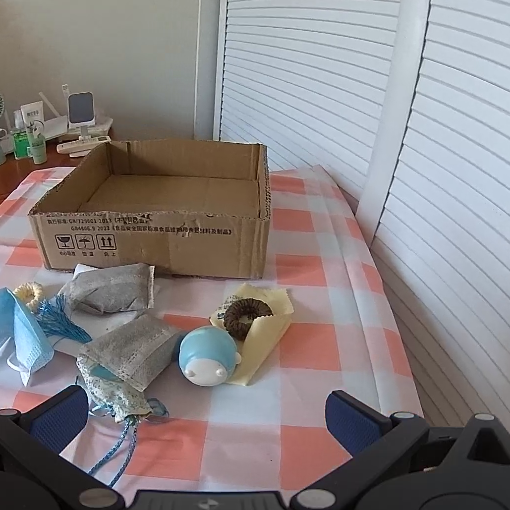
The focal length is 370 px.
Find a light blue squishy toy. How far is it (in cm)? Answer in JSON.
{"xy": [208, 355], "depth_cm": 28.0}
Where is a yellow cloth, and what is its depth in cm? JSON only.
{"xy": [265, 338], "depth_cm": 31.6}
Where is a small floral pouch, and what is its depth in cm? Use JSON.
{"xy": [117, 397], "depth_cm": 26.6}
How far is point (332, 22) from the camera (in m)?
0.483
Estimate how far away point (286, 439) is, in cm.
26.5
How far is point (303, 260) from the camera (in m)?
0.430
